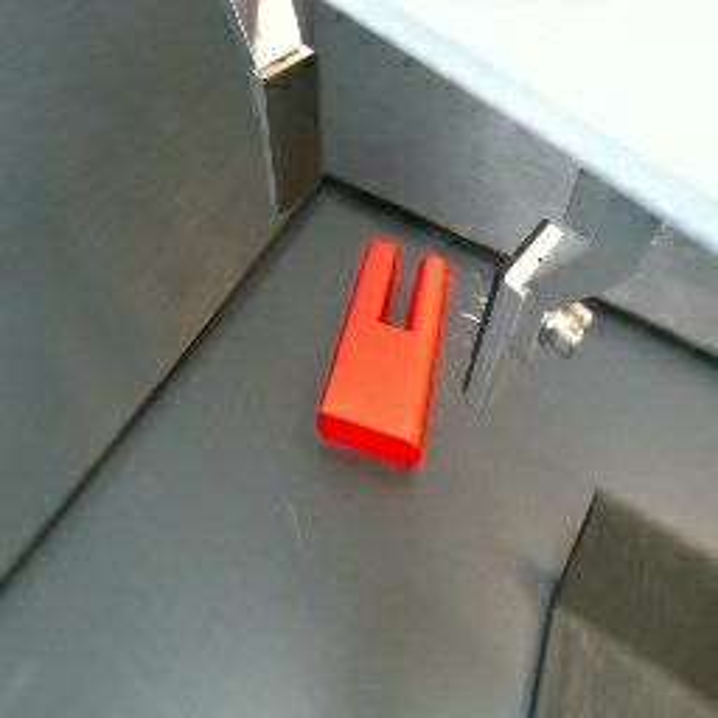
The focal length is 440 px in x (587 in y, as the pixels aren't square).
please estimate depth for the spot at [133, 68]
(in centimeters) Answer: The spot at [133, 68] sits about 23 centimeters away.
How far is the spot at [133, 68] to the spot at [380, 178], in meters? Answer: They're about 0.16 meters apart.
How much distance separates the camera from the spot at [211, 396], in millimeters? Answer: The spot at [211, 396] sits about 238 millimeters away.
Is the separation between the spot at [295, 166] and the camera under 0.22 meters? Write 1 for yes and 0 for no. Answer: 1
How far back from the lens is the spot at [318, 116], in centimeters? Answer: About 16 centimeters.
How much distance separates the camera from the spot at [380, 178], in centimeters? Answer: Maybe 31 centimeters.
